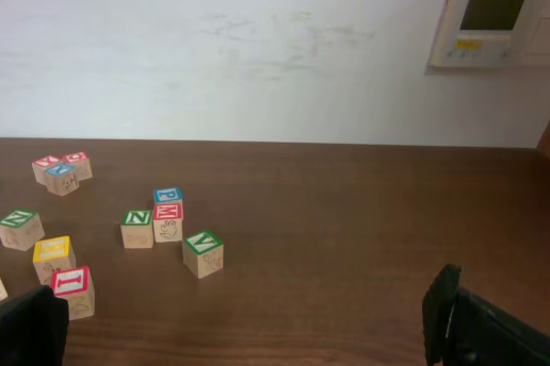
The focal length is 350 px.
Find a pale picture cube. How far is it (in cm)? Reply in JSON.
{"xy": [18, 228], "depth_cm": 35.1}
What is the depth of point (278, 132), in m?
0.628
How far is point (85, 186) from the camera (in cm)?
48.4
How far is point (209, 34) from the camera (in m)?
0.543
